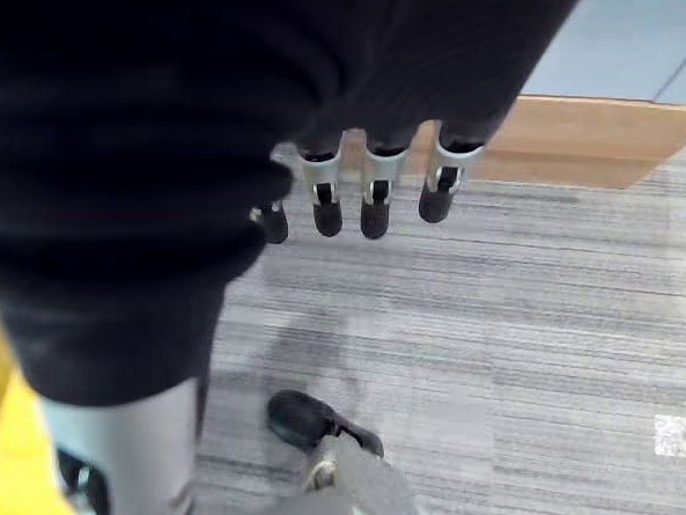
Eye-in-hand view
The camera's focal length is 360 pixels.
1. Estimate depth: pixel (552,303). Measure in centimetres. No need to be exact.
60 cm
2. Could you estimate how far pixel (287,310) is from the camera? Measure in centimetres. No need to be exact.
59 cm
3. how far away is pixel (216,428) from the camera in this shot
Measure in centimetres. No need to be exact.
54 cm
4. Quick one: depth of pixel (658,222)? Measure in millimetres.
639 mm
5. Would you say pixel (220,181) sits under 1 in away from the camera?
no
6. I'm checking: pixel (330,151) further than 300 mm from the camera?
no
